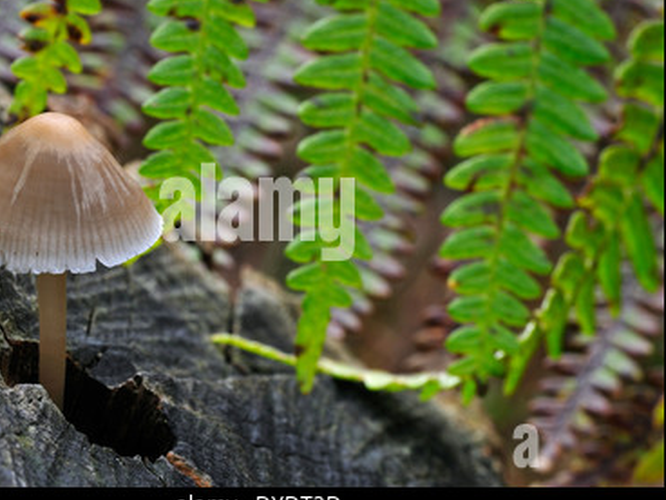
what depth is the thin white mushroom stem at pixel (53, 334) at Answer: Looks like 207 mm.
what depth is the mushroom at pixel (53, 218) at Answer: Looks like 198 mm.
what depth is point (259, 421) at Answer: Looks like 238 mm.
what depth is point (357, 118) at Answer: Looks like 237 mm.
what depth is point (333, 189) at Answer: Looks like 237 mm.
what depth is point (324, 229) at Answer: Looks like 237 mm.
